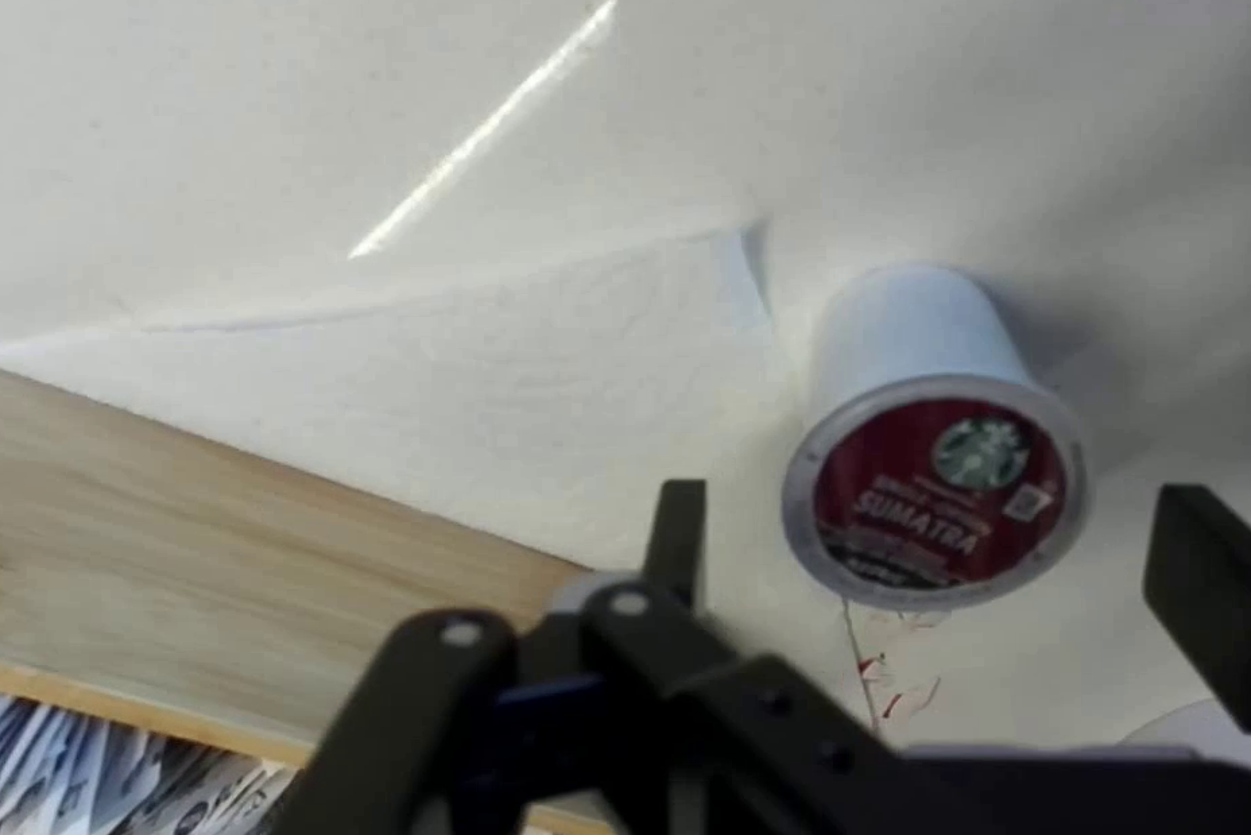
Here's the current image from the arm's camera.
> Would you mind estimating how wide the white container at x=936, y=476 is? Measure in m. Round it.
That'd be about 0.04 meters.
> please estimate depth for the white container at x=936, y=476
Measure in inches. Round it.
About 6 inches.
